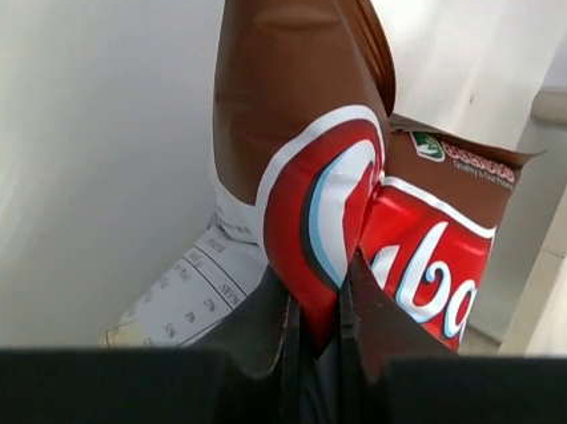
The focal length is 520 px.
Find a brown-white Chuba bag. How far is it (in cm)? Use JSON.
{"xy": [302, 92], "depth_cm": 10.4}
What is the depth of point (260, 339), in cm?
8.0
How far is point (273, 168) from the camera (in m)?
0.104
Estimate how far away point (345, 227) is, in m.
0.107
